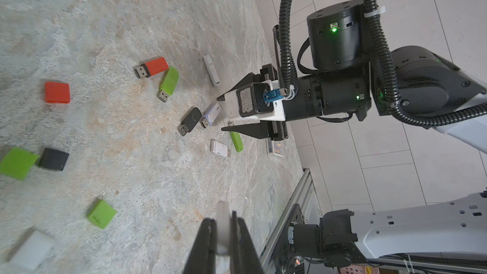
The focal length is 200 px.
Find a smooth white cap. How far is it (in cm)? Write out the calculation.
Position in the image: (222, 229)
Edges: (221, 255), (224, 200)
Span in the image = sqrt((224 - 221)^2 + (255 - 200)^2) = 55 px
True span ≈ 2.5 cm
Depth = focal length * true span / span in the image = 200 * 2.5 / 55 = 9.1 cm
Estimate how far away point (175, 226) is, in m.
0.24
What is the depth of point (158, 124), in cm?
25.9
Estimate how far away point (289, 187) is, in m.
0.55
